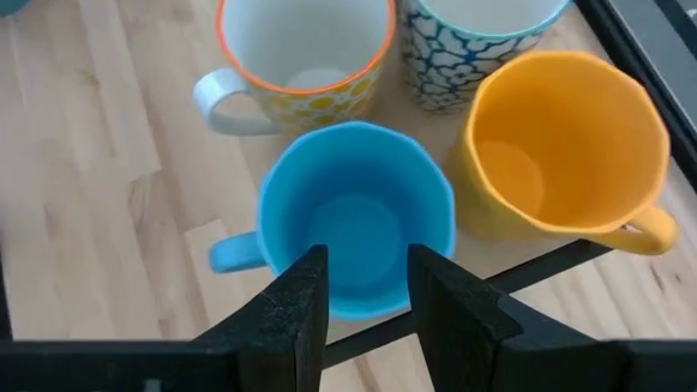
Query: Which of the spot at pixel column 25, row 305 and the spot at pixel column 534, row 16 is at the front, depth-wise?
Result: The spot at pixel column 534, row 16.
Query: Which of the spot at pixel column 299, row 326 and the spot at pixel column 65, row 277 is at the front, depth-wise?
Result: The spot at pixel column 299, row 326.
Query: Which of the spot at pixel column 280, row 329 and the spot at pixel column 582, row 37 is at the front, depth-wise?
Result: The spot at pixel column 280, row 329.
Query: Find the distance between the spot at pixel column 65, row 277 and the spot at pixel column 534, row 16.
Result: ~48.4 centimetres.
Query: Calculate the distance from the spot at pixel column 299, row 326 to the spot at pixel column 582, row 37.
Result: ~53.5 centimetres.
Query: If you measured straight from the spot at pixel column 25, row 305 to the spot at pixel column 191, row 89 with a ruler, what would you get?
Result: ~29.6 centimetres.
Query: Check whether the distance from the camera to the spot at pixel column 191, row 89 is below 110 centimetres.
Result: Yes.
